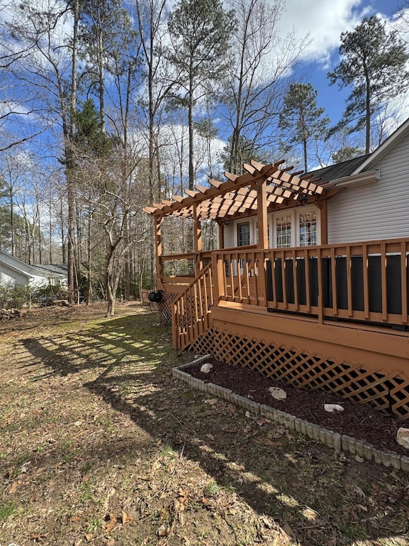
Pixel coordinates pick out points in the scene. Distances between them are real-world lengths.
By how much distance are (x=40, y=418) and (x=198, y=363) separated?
2.33 m

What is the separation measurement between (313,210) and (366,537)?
7.33 m

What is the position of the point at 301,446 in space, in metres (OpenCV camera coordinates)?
(0.92, 1.64, 2.53)

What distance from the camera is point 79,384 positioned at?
4.19 meters

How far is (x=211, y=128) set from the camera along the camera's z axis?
17.2 meters

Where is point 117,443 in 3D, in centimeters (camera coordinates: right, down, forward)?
(-91, 177, 273)

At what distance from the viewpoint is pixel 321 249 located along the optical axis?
314 centimetres

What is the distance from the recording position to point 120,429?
2.96 metres

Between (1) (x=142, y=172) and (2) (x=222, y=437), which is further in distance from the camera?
(1) (x=142, y=172)

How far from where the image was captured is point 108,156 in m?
11.1

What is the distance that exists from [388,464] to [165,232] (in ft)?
53.8

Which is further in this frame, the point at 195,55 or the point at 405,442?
the point at 195,55

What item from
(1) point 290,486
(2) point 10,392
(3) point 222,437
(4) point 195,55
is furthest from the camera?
(4) point 195,55

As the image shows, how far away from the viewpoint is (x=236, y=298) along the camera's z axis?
14.3 feet

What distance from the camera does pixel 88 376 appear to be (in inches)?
177

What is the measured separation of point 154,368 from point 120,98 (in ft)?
50.8

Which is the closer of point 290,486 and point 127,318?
point 290,486

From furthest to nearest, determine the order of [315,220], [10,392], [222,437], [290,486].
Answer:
[315,220], [10,392], [222,437], [290,486]

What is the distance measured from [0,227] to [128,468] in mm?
30268

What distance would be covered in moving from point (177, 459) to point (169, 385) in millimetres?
1523

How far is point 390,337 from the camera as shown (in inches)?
103

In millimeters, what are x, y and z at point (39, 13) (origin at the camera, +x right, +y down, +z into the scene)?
(-7681, -12039, 12278)

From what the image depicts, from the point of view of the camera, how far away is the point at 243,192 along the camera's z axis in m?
6.92
